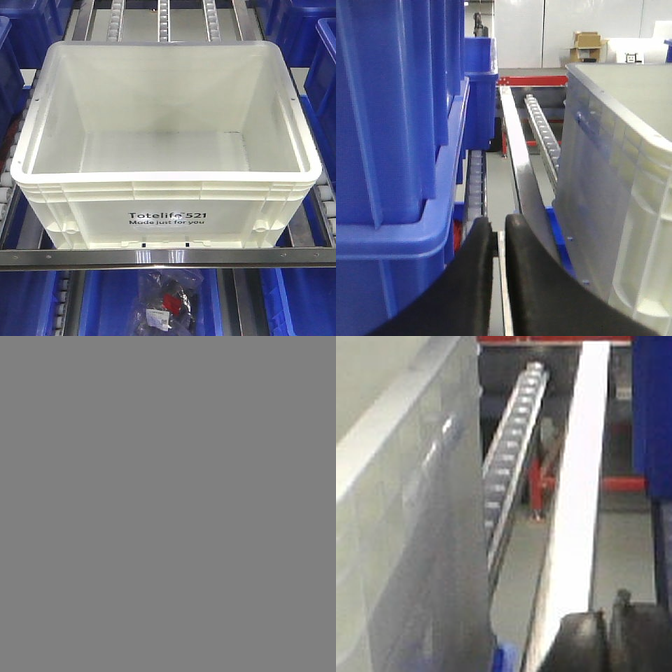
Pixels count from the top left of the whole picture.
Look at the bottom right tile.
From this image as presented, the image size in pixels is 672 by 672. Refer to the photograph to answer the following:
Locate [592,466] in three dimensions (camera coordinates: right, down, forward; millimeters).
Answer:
(81, -34, 793)

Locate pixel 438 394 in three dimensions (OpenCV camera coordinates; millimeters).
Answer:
(-29, -48, 384)

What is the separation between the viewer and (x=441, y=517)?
41.1cm

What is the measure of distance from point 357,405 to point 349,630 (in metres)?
0.26

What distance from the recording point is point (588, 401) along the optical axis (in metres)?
1.00

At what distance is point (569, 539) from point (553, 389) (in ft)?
2.37

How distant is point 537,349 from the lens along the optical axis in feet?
4.44

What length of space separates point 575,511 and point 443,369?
1.104 ft

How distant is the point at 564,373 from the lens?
1.34 m

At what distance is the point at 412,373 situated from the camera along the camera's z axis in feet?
1.22

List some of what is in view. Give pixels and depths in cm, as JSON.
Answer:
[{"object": "pale rail", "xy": [575, 487], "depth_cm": 75.6}]

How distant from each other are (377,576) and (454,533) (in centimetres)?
14.3

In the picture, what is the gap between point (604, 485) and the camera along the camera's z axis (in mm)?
753

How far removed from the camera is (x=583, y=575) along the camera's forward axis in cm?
61.4

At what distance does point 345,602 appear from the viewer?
0.28 metres
